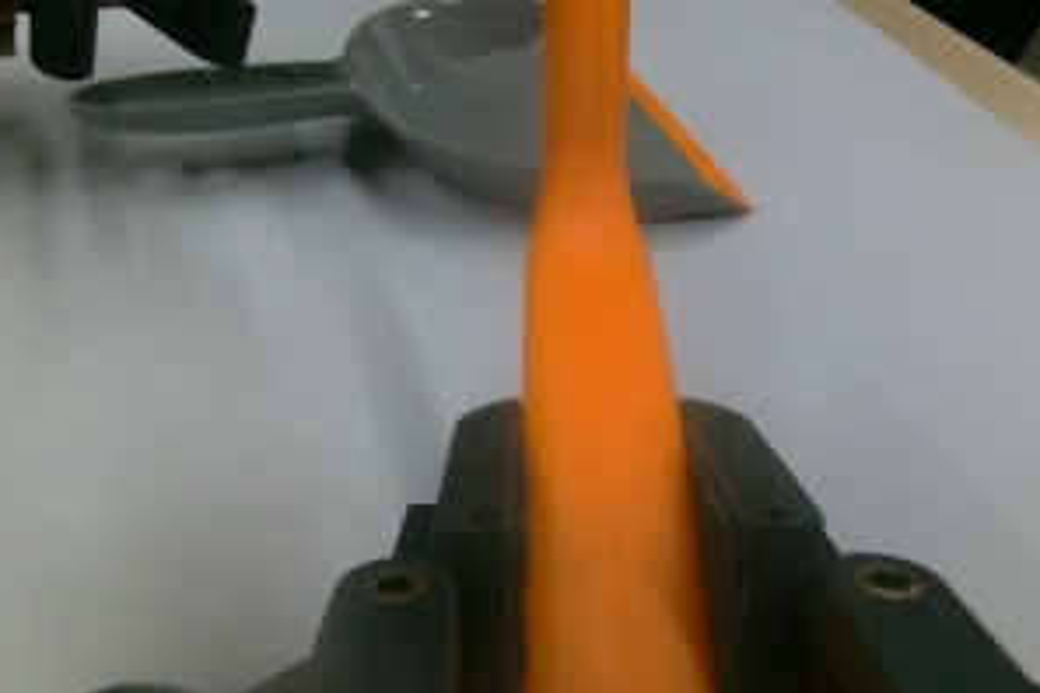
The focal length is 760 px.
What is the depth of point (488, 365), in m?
0.25
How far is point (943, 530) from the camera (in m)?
0.22
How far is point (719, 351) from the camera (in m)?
0.26
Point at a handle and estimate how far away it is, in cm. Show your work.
Pixel: (239, 96)
Edge pixels: (71, 110), (354, 89)
Apparent span = sqrt((354 - 71)^2 + (110 - 89)^2) = 284 px
Real span: about 10.4 cm
Distance = focal length * real span / apparent span = 760 * 10.4 / 284 = 27.8 cm
